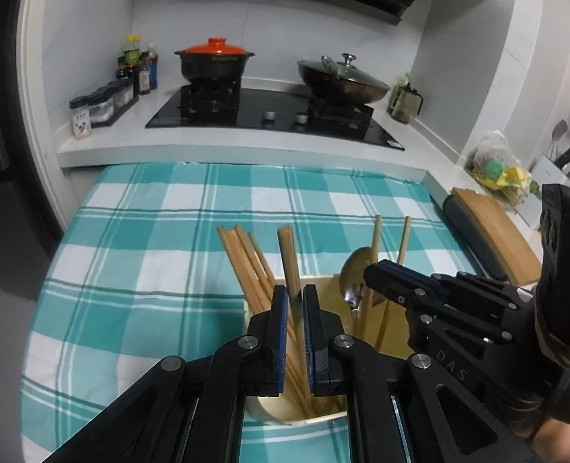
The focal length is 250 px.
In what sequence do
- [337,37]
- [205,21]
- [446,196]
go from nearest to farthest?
[446,196], [205,21], [337,37]

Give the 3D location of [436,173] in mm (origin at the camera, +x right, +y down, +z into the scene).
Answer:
(437, -167, 618)

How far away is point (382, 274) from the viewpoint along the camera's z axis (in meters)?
0.155

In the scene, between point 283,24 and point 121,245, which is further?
point 283,24

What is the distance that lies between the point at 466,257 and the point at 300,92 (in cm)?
87.3

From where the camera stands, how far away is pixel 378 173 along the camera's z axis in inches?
24.19

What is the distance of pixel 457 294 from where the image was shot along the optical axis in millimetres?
134

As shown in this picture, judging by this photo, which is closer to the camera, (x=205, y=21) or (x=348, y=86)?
(x=348, y=86)

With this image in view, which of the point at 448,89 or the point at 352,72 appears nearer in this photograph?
the point at 352,72

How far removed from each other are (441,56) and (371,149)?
635mm

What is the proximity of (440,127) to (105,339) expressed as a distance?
3.737 ft

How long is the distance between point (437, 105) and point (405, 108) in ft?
0.532

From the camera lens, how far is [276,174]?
545mm

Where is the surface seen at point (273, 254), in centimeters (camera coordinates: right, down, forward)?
(-1.9, 3.5, 39.4)

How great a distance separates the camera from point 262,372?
6.9cm

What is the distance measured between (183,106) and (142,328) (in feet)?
2.004

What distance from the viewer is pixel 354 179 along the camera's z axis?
1.939 ft

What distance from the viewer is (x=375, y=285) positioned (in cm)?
15.8

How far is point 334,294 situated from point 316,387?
17.6 centimetres

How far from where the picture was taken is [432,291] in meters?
0.130

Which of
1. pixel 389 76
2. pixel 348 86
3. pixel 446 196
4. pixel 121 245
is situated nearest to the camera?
pixel 121 245

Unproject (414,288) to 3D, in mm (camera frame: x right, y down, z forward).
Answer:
(79, 35, 136)

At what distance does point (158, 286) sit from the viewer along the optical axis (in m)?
0.315
